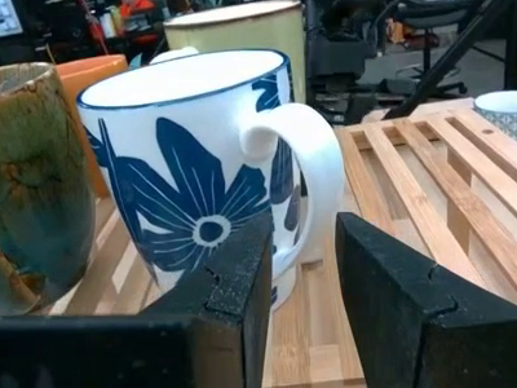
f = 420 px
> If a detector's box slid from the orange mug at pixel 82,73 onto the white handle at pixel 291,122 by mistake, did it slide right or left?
right
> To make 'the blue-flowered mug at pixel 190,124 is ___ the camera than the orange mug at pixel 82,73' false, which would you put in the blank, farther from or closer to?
farther from
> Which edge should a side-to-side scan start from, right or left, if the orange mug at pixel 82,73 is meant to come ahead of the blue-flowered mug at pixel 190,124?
left
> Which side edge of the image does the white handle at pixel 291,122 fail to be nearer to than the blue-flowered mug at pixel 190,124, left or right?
left
